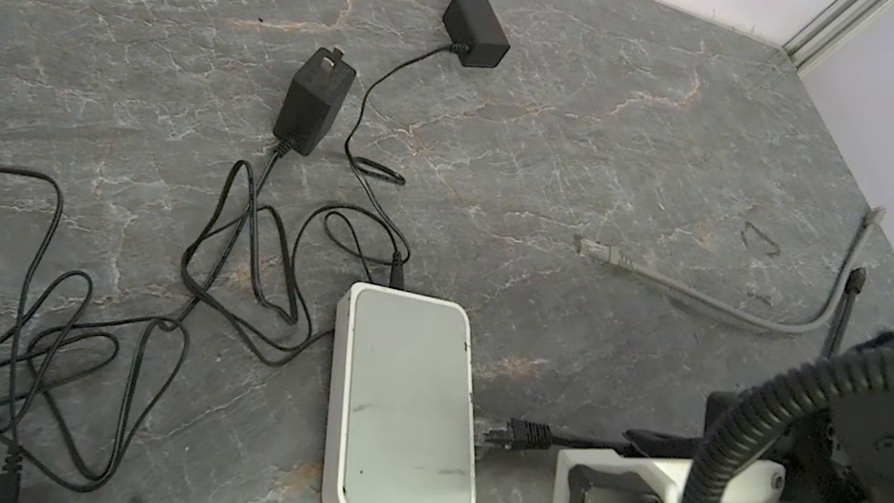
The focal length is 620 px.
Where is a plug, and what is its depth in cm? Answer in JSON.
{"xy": [324, 79], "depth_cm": 35.1}
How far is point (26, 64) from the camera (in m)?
0.327
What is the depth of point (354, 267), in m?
0.357
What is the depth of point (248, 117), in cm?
37.4
